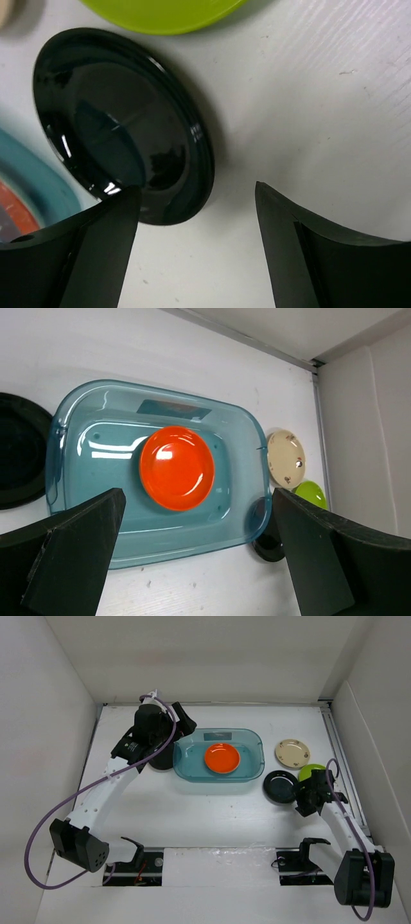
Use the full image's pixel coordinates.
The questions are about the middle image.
The width of the plastic bin @ 253,469 is 25.1 centimeters.
The plastic bin @ 253,469 is at a depth of 50.7 centimeters.
